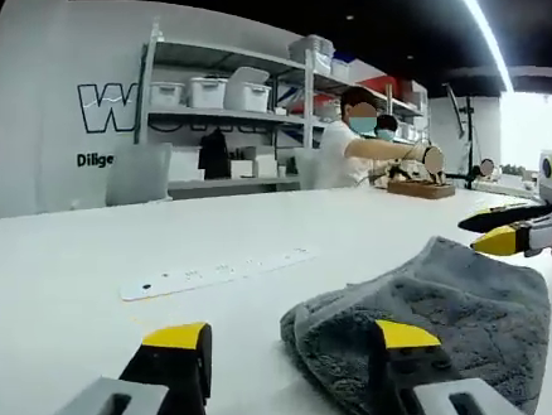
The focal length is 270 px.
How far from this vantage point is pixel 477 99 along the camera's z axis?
442.8 centimetres

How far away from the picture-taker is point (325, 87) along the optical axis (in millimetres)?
3332

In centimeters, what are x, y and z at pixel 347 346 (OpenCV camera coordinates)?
(3.9, 7.8, 13.1)

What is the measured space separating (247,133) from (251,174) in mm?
678

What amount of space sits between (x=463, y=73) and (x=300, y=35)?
360.9 centimetres

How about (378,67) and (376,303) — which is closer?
(376,303)

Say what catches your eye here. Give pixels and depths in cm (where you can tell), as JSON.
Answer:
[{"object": "grey folded towel", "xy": [448, 310], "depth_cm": 14.0}, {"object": "white table", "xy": [57, 297]}, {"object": "wooden tray", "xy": [422, 189], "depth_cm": 106.7}, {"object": "person", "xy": [358, 139]}, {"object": "white power strip", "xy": [216, 274], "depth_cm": 31.8}]

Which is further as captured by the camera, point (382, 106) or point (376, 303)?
point (382, 106)

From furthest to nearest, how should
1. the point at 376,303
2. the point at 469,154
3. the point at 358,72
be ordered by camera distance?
the point at 358,72 > the point at 469,154 > the point at 376,303

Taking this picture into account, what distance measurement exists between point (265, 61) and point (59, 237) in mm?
2496

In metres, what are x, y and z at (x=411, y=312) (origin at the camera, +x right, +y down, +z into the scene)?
(0.087, 0.068, 0.148)

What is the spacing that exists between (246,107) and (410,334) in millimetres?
2397

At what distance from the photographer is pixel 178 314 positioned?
0.22m

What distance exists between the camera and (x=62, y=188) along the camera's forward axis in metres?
2.06

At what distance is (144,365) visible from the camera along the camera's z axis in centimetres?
6.8

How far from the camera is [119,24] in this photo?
201.3cm

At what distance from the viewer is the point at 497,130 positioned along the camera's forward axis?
4099 mm

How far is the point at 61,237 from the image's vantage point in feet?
1.34
